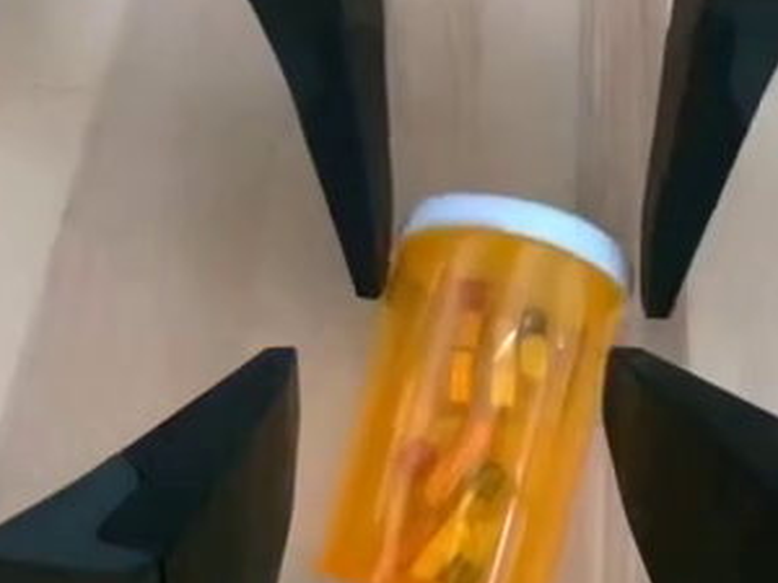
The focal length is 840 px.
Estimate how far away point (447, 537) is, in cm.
12.7
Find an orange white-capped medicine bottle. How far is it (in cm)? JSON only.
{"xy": [506, 278], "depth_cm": 13.8}
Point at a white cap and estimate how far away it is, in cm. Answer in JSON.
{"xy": [460, 208], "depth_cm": 14.5}
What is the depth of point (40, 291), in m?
0.184
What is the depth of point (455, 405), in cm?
13.4
